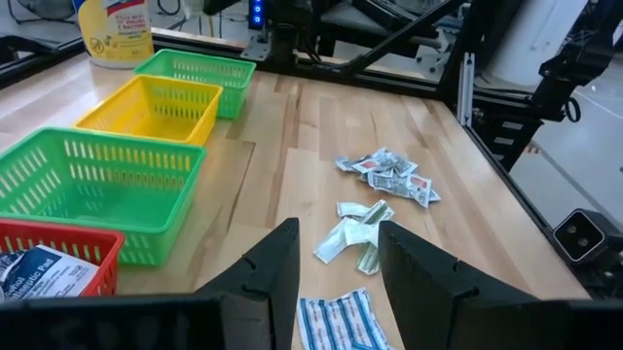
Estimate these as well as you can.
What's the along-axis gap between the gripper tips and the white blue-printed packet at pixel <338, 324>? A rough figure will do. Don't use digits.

nine centimetres

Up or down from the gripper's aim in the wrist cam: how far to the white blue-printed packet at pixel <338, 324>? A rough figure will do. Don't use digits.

down by thirteen centimetres

